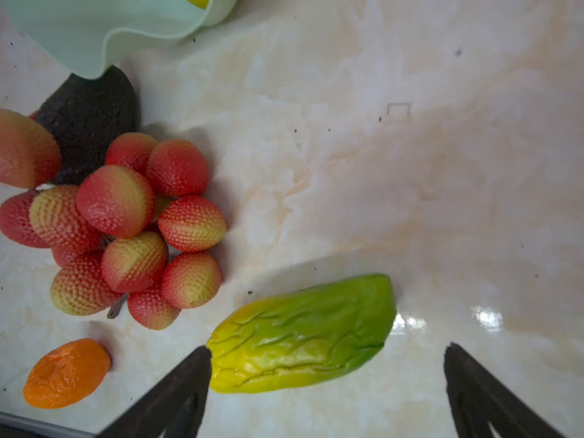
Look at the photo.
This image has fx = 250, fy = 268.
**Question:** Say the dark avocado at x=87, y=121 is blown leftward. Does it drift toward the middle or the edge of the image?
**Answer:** the edge

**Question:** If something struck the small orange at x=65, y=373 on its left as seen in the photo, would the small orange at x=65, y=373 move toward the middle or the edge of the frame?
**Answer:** the middle

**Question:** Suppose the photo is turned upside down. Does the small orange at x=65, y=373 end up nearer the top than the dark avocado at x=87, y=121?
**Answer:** yes

